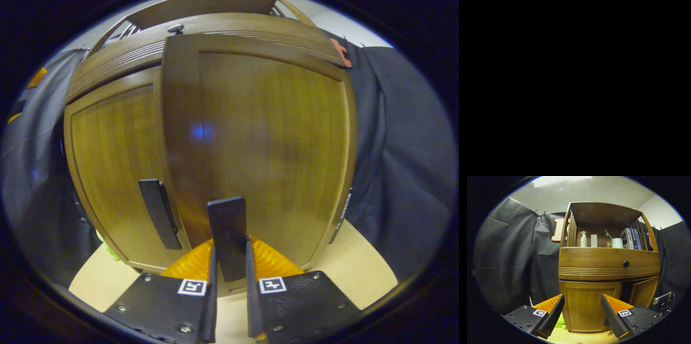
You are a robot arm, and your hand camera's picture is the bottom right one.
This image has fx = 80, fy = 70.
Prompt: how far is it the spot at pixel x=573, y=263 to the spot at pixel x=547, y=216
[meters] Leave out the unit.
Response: 0.799

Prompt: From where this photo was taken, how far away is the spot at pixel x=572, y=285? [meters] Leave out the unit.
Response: 0.277

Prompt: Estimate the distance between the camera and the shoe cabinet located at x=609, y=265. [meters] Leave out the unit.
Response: 0.267

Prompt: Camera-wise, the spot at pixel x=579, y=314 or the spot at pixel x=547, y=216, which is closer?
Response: spot at pixel x=579, y=314

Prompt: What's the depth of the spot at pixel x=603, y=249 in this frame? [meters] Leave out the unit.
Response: 0.277

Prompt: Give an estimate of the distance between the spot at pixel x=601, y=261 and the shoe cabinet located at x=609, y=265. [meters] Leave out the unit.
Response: 0.035

